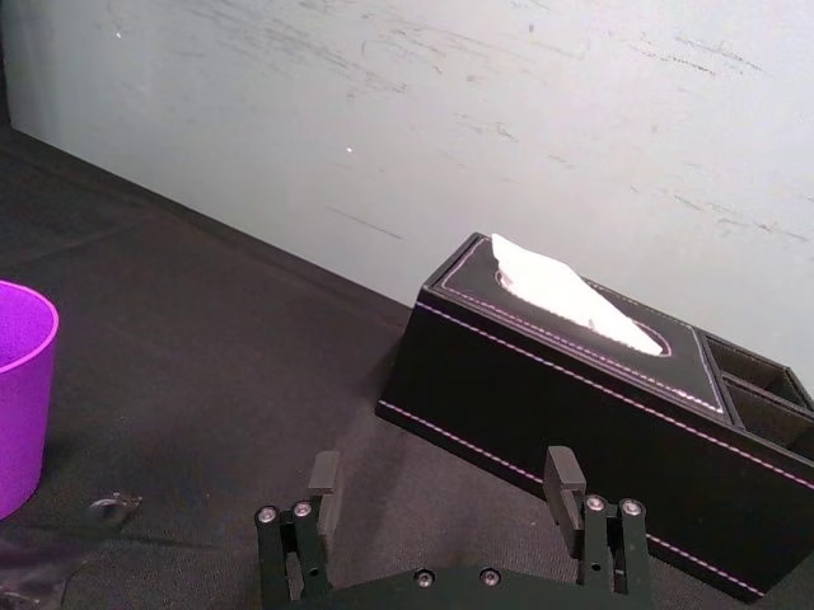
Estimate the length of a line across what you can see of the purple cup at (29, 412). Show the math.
Actual size ≈ 8.6 cm
Endpoints: (29, 289), (29, 497)
Size in the image = 497 − 289 = 208 px
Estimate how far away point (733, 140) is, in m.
0.536
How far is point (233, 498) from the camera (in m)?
0.235
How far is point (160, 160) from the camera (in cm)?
79.6
